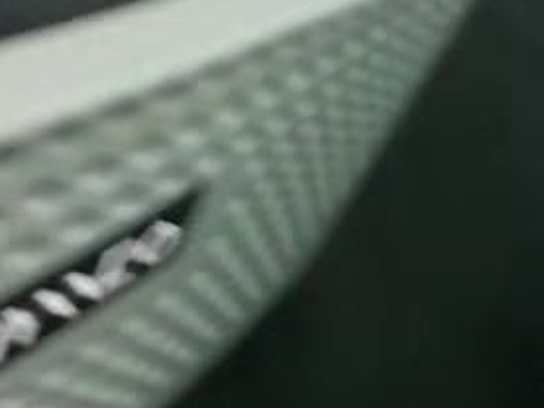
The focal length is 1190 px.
I'm checking: point (497, 336) further than 20 centimeters from the camera?
Yep.
I'm checking: the box at (55, 361) further than 10 centimeters from the camera?
Yep.
I'm checking: point (272, 118) further than 50 centimeters from the camera?
Nope.
